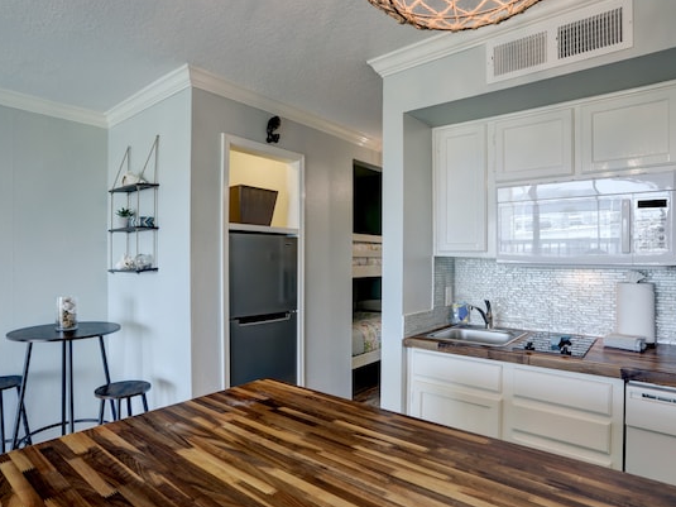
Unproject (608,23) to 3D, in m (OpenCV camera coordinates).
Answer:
(1.15, -0.98, 1.85)

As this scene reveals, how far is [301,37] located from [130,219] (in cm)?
183

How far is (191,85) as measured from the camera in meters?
2.57

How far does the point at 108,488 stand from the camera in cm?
89

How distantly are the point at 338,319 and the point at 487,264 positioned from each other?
136cm

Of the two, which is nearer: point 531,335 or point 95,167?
point 531,335

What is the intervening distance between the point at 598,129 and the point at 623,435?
1.47 m

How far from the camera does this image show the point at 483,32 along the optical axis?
2.12 metres

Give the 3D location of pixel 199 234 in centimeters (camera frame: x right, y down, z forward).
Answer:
(-87, -12, 263)

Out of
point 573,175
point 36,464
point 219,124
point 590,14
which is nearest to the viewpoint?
point 36,464

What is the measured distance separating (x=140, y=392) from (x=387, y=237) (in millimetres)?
1744

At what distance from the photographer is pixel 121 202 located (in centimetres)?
325

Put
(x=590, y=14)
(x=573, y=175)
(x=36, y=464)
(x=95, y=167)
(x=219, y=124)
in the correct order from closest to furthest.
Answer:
1. (x=36, y=464)
2. (x=590, y=14)
3. (x=573, y=175)
4. (x=219, y=124)
5. (x=95, y=167)

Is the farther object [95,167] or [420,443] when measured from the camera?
[95,167]

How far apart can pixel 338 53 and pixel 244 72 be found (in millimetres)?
629

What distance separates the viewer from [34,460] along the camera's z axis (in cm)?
100

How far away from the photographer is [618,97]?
2164 millimetres

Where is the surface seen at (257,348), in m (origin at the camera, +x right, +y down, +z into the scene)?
(-0.57, 0.67, 2.97)

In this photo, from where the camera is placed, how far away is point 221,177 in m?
2.76

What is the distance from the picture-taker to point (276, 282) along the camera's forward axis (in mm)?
3072

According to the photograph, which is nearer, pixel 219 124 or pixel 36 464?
pixel 36 464

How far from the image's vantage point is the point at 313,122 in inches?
134

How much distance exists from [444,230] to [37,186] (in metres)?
2.87
